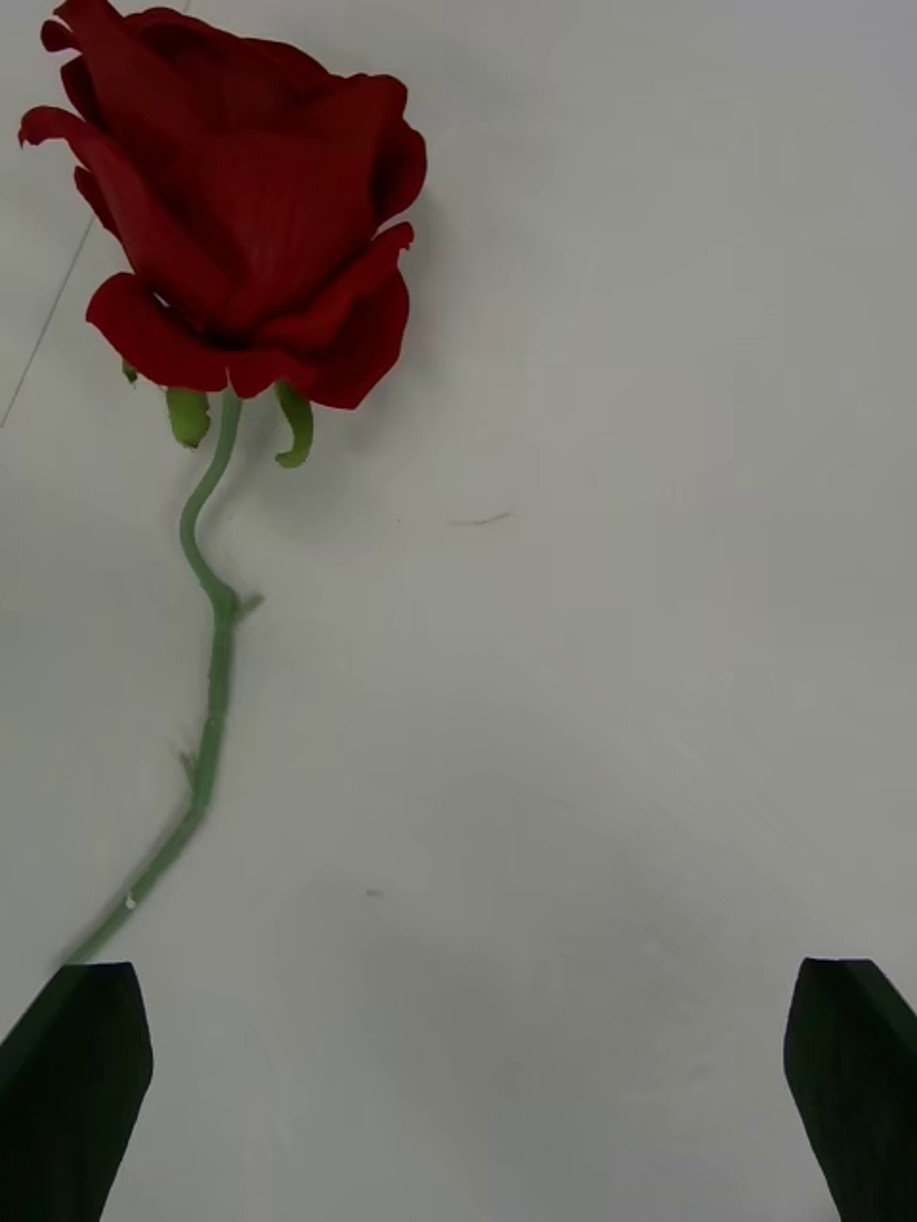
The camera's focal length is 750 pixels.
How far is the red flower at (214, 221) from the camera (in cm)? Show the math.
Physical size ≈ 6.4 cm
Edge pixels: (191, 389), (239, 39)
Apparent size = sqrt((239 - 191)^2 + (389 - 39)^2) = 353 px
Distance = focal length * physical size / apparent size = 750 * 6.4 / 353 = 13.6 cm
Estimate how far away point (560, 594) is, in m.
0.22
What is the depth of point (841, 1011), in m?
0.09
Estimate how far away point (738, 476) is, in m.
0.21
